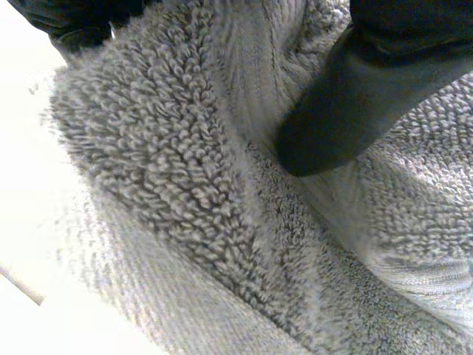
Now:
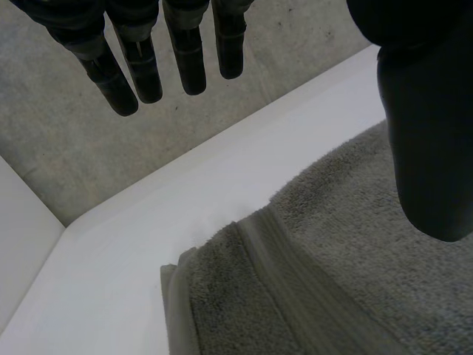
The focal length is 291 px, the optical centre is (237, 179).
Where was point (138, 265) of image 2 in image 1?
out of view
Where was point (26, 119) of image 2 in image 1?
out of view
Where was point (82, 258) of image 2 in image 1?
out of view
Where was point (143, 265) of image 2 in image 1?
out of view
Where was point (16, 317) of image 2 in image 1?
out of view
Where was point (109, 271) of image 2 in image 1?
out of view
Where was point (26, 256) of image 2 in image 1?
out of view
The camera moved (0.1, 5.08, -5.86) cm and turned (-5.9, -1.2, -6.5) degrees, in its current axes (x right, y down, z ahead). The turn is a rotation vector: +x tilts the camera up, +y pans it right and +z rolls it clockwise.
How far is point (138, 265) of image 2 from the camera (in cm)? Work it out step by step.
Match in image 1: out of view, so can't triangulate
Estimated depth ≈ 32.4 cm
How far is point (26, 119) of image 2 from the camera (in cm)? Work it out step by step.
Match in image 1: out of view, so can't triangulate
Estimated depth ≈ 58.9 cm
